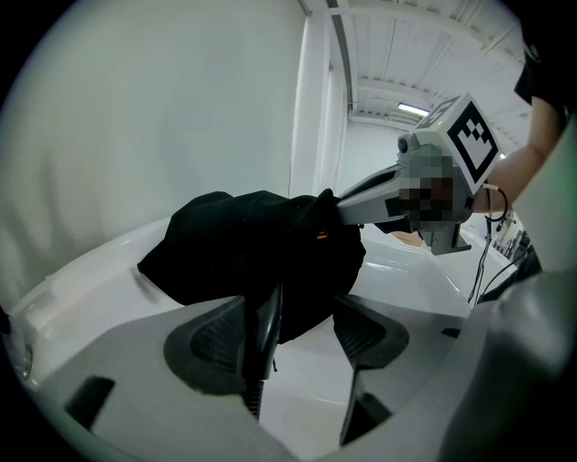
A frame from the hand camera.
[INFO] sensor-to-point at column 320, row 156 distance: 1044mm
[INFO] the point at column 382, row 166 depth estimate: 3217mm
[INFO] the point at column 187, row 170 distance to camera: 331mm
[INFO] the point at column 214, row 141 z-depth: 382mm
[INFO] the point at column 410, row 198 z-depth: 103mm
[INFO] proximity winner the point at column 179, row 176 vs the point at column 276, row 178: the point at column 179, row 176
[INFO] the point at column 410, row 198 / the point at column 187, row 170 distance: 493mm
